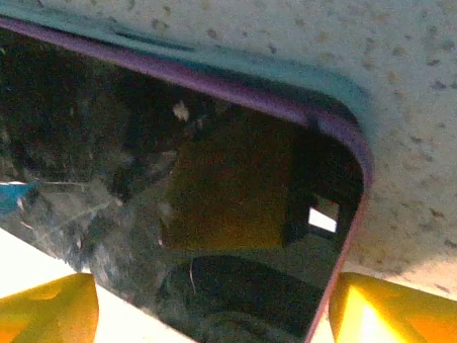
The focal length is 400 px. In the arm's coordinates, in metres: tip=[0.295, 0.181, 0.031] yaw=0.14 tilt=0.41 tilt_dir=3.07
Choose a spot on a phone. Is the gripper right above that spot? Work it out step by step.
Phone: pixel (204, 187)
Where the gripper would land: (226, 272)
Gap right in the image ≈ -0.006 m
Gap up in the image ≈ 0.023 m
Image right, in the arm's axes = (cos(yaw), sin(yaw)) = (cos(0.14), sin(0.14)) = (0.990, 0.140)
Image up, in the arm's axes = (-sin(yaw), cos(yaw)) = (-0.140, 0.990)
Move = gap right × image right + gap up × image up = -0.006 × (0.990, 0.140) + 0.023 × (-0.140, 0.990) = (-0.009, 0.022) m
New position = tip + move = (0.295, 0.181) + (-0.009, 0.022) = (0.286, 0.203) m
Length of the move = √((-0.009)² + 0.022²) = 0.024 m
Lined up (within 0.02 m)? 0.024 ≥ 0.02, so no
